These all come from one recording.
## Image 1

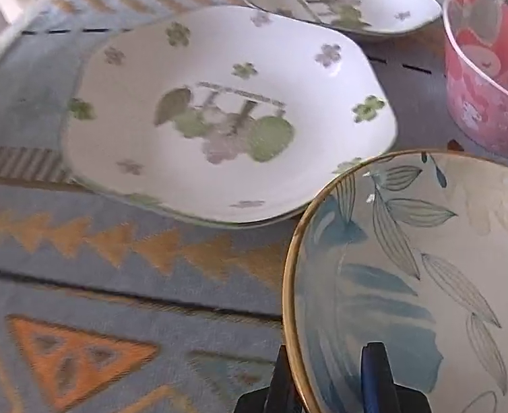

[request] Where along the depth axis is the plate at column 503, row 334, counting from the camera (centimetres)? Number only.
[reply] 14.8
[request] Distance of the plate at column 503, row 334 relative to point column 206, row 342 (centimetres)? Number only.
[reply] 13.4
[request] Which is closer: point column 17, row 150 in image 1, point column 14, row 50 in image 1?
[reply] point column 17, row 150 in image 1
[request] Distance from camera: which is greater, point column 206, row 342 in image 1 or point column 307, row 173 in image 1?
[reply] point column 307, row 173 in image 1
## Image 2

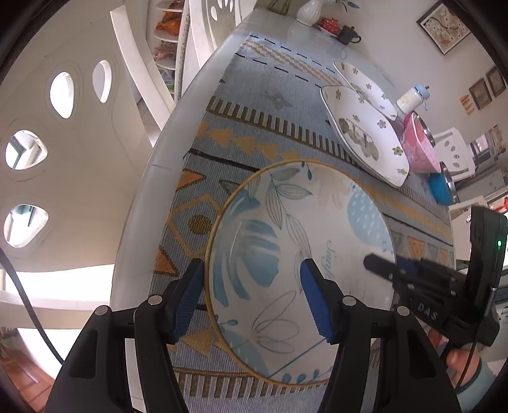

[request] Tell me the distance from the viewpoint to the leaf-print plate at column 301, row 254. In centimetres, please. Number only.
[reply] 16.8
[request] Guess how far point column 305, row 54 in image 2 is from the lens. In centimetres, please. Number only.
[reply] 34.0
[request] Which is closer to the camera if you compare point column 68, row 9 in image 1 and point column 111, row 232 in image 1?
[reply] point column 111, row 232 in image 1
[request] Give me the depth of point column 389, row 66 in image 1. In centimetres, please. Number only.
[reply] 31.7
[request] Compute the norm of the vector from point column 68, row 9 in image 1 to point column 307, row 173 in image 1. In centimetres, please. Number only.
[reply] 31.3
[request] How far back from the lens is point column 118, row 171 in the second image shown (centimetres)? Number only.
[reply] 20.5
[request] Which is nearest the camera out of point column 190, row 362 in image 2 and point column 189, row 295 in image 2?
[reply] point column 189, row 295 in image 2
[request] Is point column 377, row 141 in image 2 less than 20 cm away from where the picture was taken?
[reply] no
